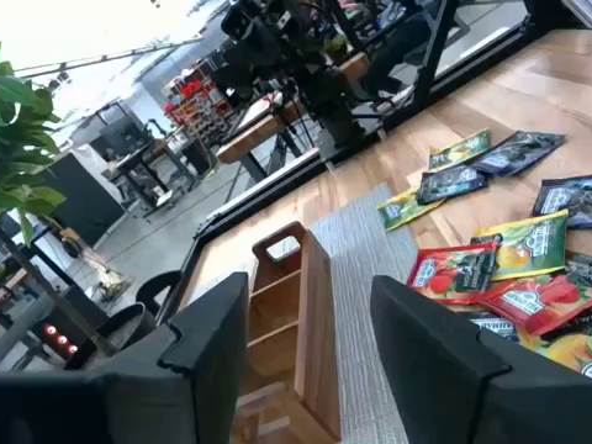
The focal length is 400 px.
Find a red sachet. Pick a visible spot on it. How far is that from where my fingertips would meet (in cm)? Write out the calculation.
Where the fingertips would meet: at (318, 295), depth ≈ 11.0 cm
Red sachet: at (453, 270), depth ≈ 34.7 cm
Ahead = object depth − fingertip depth = 34.7 − 11.0 = 23.7 cm
Right of the fingertips ≈ 13.9 cm
Down from the fingertips ≈ 2.1 cm
Total distance = √(ahead² + right² + down²) = √(23.7² + 13.9² + 2.1²) = 27.6 cm
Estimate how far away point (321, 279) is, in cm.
41.9
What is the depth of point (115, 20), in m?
4.730
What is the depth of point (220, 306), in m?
0.083
